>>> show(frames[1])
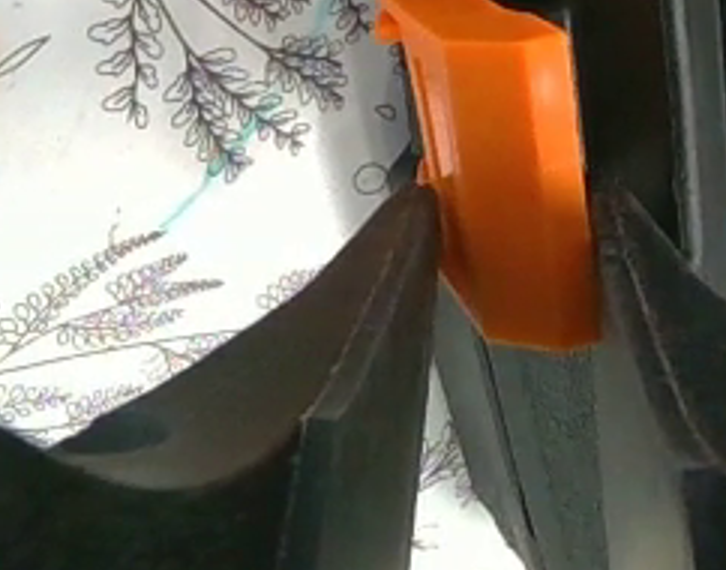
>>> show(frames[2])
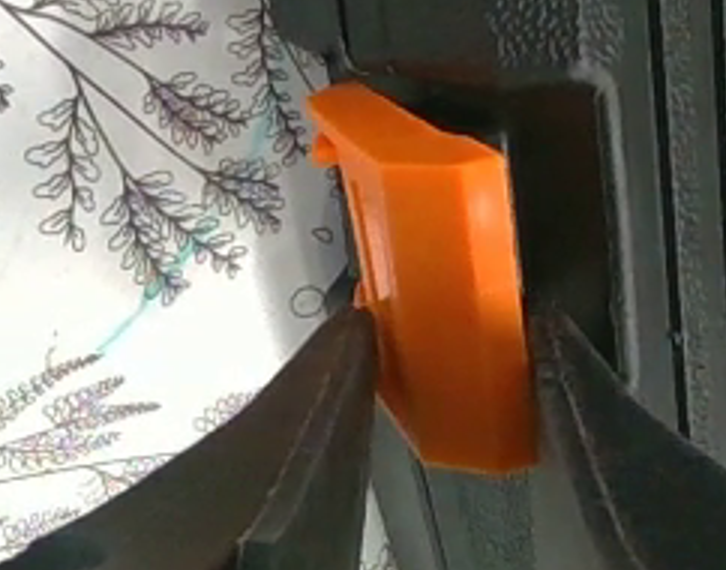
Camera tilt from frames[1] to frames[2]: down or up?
up
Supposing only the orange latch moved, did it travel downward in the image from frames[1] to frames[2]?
yes
